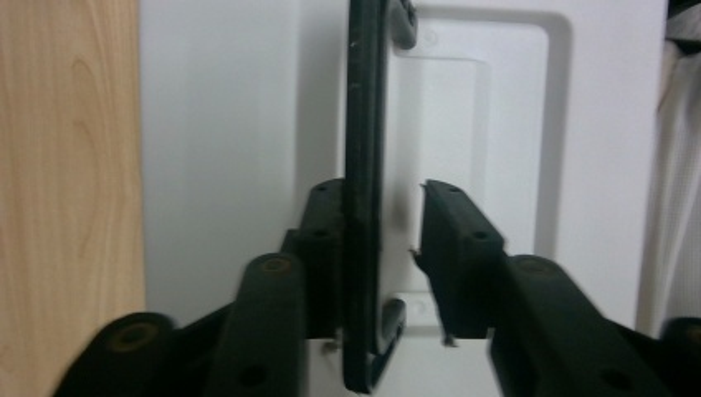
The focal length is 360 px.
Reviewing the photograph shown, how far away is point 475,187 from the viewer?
110 millimetres

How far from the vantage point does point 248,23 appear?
0.381ft

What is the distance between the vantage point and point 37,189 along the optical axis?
25.5 cm

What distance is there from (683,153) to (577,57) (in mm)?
232

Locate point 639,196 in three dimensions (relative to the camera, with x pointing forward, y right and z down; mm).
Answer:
(123, 100, -1)

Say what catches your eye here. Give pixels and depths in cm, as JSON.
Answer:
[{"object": "handle", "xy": [364, 124], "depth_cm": 7.3}]

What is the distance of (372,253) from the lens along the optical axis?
0.076 meters

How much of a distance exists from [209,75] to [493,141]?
0.093 metres

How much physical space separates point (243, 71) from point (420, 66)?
0.188ft

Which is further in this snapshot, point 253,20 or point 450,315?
point 253,20

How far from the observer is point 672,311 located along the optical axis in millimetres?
278

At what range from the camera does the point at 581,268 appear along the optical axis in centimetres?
12.2

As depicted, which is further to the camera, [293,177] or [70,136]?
[70,136]

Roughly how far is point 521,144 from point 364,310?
0.282 ft

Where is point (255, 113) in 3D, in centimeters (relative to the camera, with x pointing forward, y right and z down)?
(11.9, -3.2, -2.8)

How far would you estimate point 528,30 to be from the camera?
0.393ft

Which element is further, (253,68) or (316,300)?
(253,68)

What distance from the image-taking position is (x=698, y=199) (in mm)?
264
